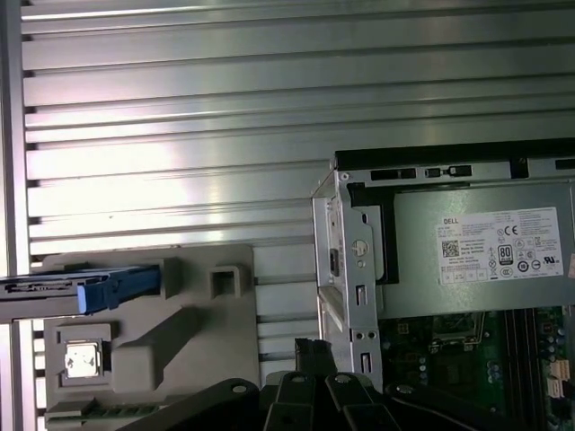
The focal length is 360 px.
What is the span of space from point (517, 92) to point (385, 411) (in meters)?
0.418

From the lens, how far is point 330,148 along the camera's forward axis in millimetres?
380

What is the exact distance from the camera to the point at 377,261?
0.667 feet

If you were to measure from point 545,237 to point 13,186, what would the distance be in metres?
0.480

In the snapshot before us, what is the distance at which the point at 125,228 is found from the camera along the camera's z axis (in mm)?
374

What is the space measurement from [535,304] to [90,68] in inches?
17.93

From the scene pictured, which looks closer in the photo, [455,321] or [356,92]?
[455,321]

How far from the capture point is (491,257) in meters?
0.217

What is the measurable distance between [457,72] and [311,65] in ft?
0.528

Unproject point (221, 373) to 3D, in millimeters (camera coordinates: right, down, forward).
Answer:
(-67, 158, 362)

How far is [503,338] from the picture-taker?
1.154ft

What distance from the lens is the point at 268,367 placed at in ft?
1.204

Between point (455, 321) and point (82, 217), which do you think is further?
point (82, 217)

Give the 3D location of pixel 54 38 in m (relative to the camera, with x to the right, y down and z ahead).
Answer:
(-0.253, -0.198, 0.381)

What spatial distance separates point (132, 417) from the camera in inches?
13.12

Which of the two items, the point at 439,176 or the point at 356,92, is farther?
the point at 356,92

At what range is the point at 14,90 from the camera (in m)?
0.378

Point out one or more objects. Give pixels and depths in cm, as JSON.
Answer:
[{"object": "disk", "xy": [85, 292], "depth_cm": 20.7}]
